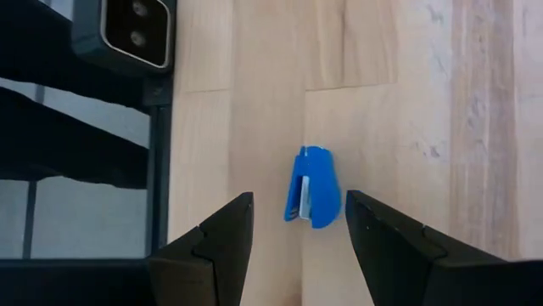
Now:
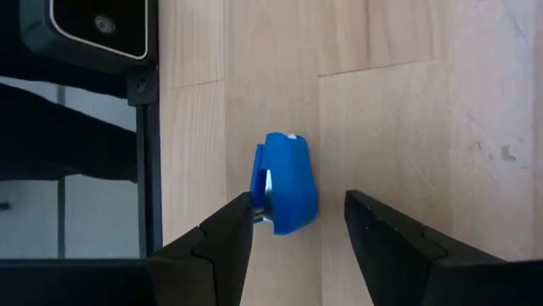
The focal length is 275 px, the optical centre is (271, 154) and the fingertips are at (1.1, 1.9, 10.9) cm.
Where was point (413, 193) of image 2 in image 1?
[372, 181]
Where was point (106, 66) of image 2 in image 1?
[132, 72]
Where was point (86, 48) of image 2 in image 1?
[123, 56]
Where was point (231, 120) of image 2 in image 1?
[234, 121]
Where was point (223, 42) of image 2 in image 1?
[230, 61]
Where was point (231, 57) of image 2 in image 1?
[236, 72]
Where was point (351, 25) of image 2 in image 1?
[330, 56]
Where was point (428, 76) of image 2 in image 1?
[384, 95]
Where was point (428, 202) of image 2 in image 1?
[381, 188]
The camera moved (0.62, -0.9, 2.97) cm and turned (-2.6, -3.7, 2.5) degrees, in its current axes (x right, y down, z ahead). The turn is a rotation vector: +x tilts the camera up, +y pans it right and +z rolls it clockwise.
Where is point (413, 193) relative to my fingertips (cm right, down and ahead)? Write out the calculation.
Match in image 1: (372, 181)
Lens distortion: small
Without the rotation = (372, 181) rotated by (2.6, 3.7, -2.5) degrees = (393, 164)
Shift in y = 164 - 193 = -29 px
Pixels from centre = 164 - 154 = 10 px
Depth = (focal length * move down - pixels from centre * move ahead) / shift = (275 * (-0.9) - 10 * 2.97) / (-29) = (-247.5 - 29.7) / (-29) = -277.2 / (-29) = 9.6 cm
Right of the camera = (x - centre x) * depth / focal length = (413 - 271) * 9.6 / 275 = 5.0 cm
Down from the camera = (y - centre y) * depth / focal length = (193 - 154) * 9.6 / 275 = 1.4 cm
Offset = (right, down, depth) - fingertips = (5.0, 1.4, 9.6) - (1.1, 1.9, 10.9) = (3.9, -0.5, -1.3) cm
Between the fingers? maybe
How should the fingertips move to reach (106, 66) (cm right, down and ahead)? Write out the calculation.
Match in image 1: (132, 72)
Lens distortion: small
Without the rotation = (132, 72) rotated by (2.6, 3.7, -2.5) degrees = (148, 67)
Shift in x = 148 - 106 = 42 px
Pixels from centre = 148 - 271 = -123 px
Depth = (focal length * move right - pixels from centre * move ahead) / shift = (275 * 0.62 - (-123) * 2.97) / 42 = (170.5 - (-365.31)) / 42 = 535.81 / 42 = 12.8 cm
Right of the camera = (x - centre x) * depth / focal length = (106 - 271) * 12.8 / 275 = -7.7 cm
Down from the camera = (y - centre y) * depth / focal length = (66 - 154) * 12.8 / 275 = -4.1 cm
Offset = (right, down, depth) - fingertips = (-7.7, -4.1, 12.8) - (1.1, 1.9, 10.9) = (-8.8, -6.0, 1.9) cm
Between the fingers? no
